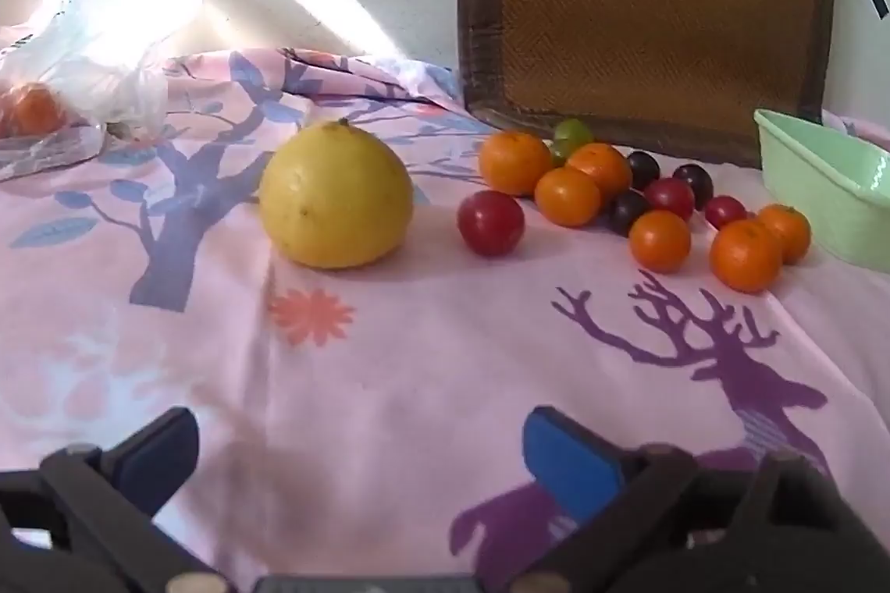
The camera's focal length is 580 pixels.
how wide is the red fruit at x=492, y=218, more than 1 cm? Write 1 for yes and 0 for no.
1
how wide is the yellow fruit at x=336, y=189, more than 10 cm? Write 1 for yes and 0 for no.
0
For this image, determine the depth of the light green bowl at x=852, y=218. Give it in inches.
10.3 in
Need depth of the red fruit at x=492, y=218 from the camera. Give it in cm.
25.1 cm
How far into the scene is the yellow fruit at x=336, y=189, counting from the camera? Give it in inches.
8.7 in
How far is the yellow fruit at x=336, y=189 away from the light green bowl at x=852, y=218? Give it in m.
0.308 m
